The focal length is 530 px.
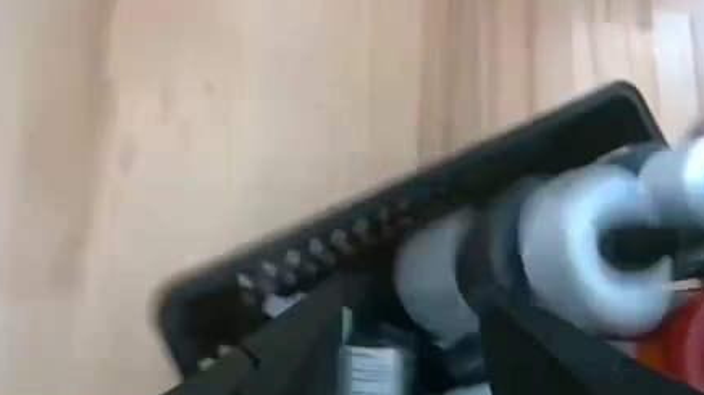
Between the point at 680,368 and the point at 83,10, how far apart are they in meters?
0.210

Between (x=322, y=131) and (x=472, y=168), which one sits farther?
(x=322, y=131)

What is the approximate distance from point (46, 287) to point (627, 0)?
26.8 cm

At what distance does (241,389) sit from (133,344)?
4.62 inches

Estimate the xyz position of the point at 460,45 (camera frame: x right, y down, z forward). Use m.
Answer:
(0.045, -0.063, 0.216)

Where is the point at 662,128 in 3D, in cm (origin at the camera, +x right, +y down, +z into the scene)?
(14.2, -3.2, 23.3)

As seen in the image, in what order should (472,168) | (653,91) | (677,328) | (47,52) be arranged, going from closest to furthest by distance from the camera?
(677,328), (472,168), (47,52), (653,91)

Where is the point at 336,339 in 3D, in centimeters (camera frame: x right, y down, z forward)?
(-0.3, 2.5, 9.0)

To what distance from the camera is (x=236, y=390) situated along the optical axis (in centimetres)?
6.2

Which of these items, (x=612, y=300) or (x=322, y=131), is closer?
(x=612, y=300)

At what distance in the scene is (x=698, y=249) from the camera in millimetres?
108

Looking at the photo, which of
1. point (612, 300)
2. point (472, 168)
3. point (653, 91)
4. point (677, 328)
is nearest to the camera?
point (612, 300)

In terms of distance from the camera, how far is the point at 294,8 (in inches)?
7.96

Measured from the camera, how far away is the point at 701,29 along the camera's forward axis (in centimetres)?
25.2

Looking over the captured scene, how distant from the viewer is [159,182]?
0.177 m

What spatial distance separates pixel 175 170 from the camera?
17.9cm

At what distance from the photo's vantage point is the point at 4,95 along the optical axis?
0.171 metres

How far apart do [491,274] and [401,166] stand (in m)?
0.097

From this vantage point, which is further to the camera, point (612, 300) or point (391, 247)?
point (391, 247)

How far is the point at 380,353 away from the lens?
0.141 m

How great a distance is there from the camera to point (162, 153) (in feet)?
0.587

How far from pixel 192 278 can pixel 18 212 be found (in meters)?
0.082

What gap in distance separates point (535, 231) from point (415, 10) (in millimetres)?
140
